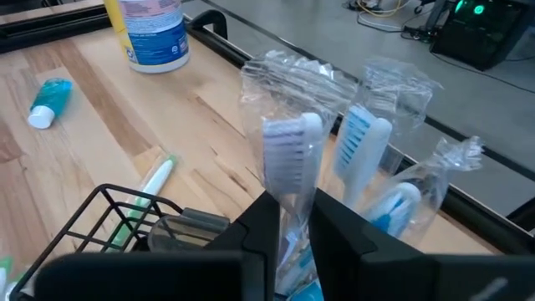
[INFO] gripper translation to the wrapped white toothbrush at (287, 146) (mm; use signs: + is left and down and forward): [4, -27, -15]
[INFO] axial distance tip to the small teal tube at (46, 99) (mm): 273
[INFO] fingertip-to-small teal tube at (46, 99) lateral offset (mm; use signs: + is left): 314
